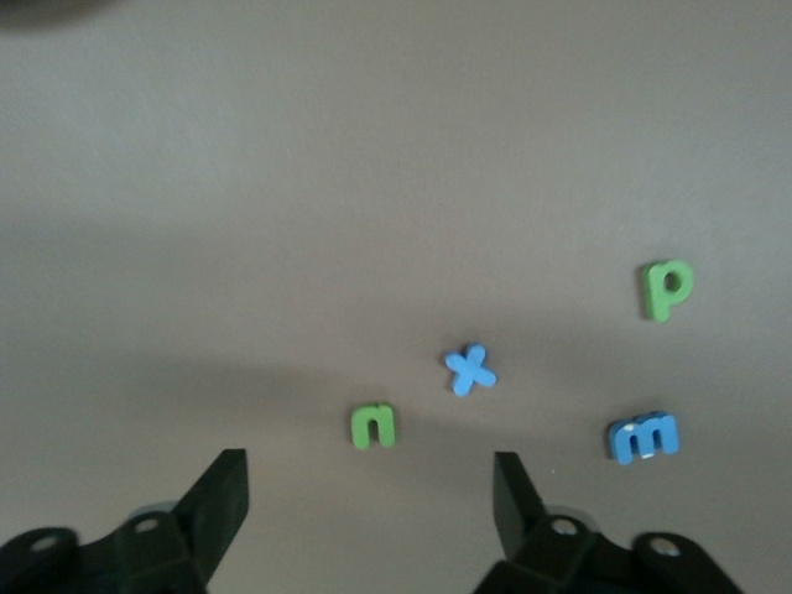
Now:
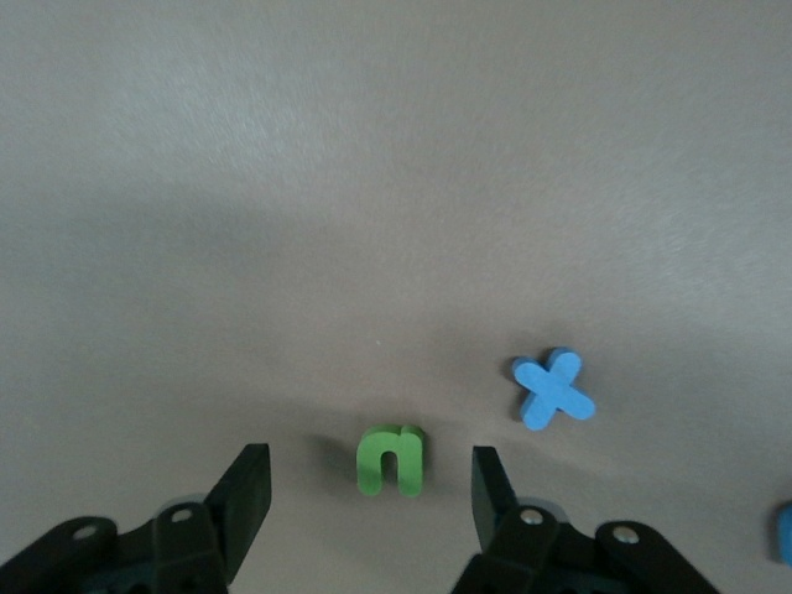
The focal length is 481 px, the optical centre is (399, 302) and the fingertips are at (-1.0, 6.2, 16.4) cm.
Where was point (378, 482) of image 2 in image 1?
[366, 439]
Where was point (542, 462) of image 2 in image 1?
[468, 415]
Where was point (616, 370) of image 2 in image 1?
[508, 353]
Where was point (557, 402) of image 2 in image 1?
[473, 377]
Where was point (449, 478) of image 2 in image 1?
[412, 430]
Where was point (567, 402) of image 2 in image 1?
[479, 377]
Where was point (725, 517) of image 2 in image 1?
[581, 436]
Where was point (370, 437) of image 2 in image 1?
[358, 411]
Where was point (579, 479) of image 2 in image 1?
[492, 424]
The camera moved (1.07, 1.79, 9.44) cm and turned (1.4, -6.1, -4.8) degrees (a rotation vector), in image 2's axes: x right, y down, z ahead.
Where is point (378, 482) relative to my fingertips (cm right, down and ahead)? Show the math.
In image 1: (366, 439)
Lens distortion: small
Without the rotation = (366, 439) rotated by (-1.4, 6.1, 4.8) degrees = (405, 450)
Shift in y = 450 - 482 = -32 px
Pixels from centre = 450 - 302 = 148 px
Depth = (focal length * move down - pixels from centre * move ahead) / shift = (481 * 1.79 - 148 * 9.44) / (-32) = (860.99 - 1397.12) / (-32) = -536.13 / (-32) = 16.8 cm
Right of the camera = (x - centre x) * depth / focal length = (378 - 399) * 16.8 / 481 = -0.7 cm
Down from the camera = (y - centre y) * depth / focal length = (482 - 302) * 16.8 / 481 = 6.3 cm
Offset = (right, down, depth) - fingertips = (-0.7, 6.3, 16.8) - (-1.0, 6.2, 16.4) = (0.3, 0.1, 0.4) cm
Between the fingers? yes
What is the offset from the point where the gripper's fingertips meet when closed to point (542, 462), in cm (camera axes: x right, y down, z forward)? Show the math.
In image 1: (468, 415)
Lens distortion: small
Without the rotation = (468, 415) rotated by (-1.4, 6.1, 4.8) degrees = (511, 438)
Shift in x = 511 - 542 = -31 px
Pixels from centre = 511 - 399 = 112 px
Depth = (focal length * move right - pixels from centre * move ahead) / shift = (481 * 1.07 - 112 * 9.44) / (-31) = (514.67 - 1057.28) / (-31) = -542.61 / (-31) = 17.5 cm
Right of the camera = (x - centre x) * depth / focal length = (542 - 399) * 17.5 / 481 = 5.2 cm
Down from the camera = (y - centre y) * depth / focal length = (462 - 302) * 17.5 / 481 = 5.8 cm
Offset = (right, down, depth) - fingertips = (5.2, 5.8, 17.5) - (-1.0, 6.2, 16.4) = (6.2, -0.4, 1.1) cm
Between the fingers? no
